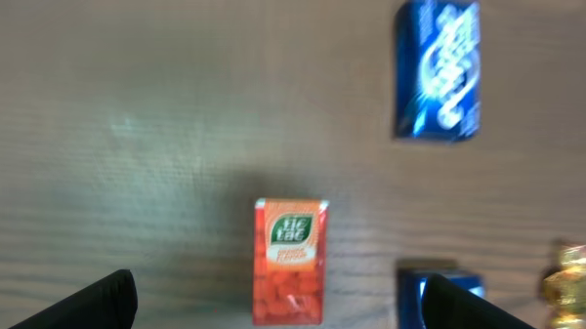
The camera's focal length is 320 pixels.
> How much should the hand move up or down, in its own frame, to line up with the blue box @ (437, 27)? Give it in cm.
Up: 7.1 centimetres.
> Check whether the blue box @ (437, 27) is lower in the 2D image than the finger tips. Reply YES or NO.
NO.
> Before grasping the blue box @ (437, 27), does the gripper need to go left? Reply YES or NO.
NO.
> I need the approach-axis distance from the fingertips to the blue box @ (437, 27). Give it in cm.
13.2 centimetres.
